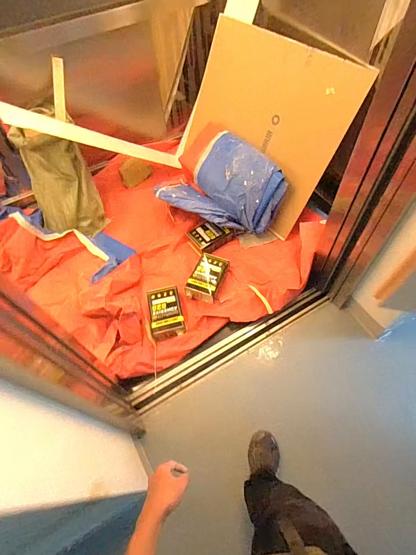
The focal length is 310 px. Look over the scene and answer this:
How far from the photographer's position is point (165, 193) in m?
1.772

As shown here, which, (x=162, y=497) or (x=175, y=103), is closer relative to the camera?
(x=162, y=497)

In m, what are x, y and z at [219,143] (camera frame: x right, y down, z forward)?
(0.062, -0.753, 1.740)

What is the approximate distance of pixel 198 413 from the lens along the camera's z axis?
1.355m

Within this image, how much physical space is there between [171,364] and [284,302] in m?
0.619

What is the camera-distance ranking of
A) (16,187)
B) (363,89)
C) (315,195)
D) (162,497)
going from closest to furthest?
(162,497) < (363,89) < (315,195) < (16,187)

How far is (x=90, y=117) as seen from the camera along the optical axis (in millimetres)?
2051

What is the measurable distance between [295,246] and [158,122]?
1.370 metres

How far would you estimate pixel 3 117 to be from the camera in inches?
59.00

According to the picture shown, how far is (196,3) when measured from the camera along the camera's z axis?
179.6 cm

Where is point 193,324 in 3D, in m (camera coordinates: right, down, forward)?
(-0.074, 0.229, 1.526)

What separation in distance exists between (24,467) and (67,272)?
4.122ft

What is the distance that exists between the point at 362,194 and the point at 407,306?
0.541 meters

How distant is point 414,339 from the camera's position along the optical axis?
1.388 meters

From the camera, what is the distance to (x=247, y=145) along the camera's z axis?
165.7 cm

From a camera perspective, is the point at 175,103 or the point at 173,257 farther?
the point at 175,103

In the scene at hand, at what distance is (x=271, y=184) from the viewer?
1619 mm

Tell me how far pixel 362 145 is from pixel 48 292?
155.7 centimetres

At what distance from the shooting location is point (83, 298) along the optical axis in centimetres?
143.8

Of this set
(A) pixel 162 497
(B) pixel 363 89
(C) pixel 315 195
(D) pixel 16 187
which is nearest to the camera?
(A) pixel 162 497

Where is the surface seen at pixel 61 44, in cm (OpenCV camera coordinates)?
(-83.2, -131.7, 175.4)

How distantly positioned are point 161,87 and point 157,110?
14.5cm

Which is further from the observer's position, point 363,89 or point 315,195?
point 315,195
